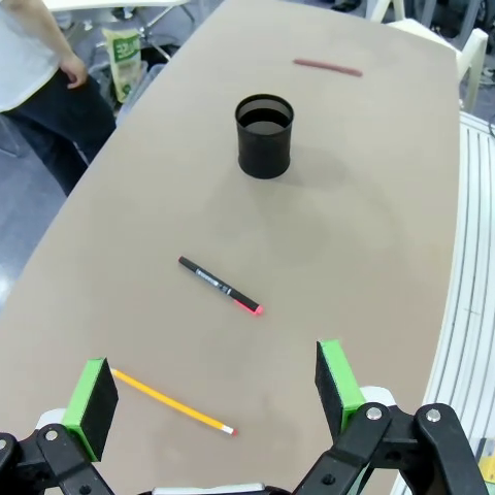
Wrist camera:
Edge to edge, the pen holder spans 2.9 inches.
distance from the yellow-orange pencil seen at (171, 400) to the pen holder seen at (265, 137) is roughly 14.2 inches
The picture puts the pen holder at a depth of 18.9 inches.
